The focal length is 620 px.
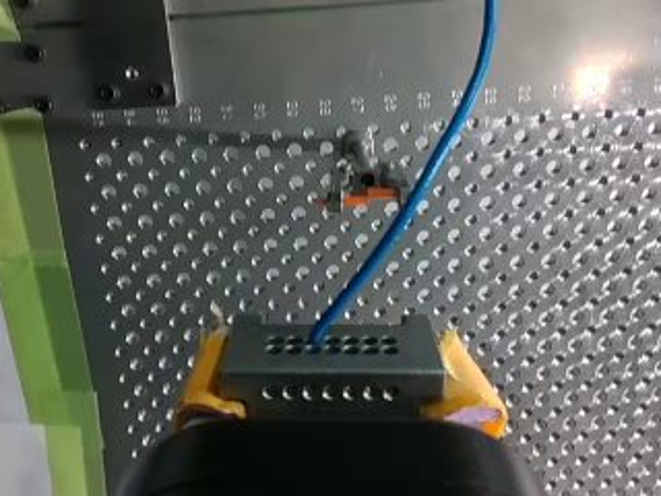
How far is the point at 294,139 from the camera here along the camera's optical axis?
38.7 cm

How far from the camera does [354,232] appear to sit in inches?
15.82

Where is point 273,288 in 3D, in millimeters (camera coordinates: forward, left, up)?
(413, 38, -27)

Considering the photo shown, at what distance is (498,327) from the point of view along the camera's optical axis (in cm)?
42.0

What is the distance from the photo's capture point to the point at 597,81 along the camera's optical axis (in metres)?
0.376

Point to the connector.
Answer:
(333, 358)

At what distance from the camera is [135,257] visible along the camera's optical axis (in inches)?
16.05

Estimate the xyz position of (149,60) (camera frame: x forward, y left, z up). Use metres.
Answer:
(0.370, 0.107, 0.110)

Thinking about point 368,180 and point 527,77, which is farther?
point 527,77

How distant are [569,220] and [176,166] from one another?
0.824 ft

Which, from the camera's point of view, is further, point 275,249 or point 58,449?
point 58,449

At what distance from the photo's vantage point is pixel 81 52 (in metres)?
0.372

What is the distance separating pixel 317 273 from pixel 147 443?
17.9 centimetres

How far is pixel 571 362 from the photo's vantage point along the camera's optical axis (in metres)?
0.427

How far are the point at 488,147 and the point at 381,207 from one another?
0.075 metres

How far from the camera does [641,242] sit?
1.324 feet

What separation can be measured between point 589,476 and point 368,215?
254 mm
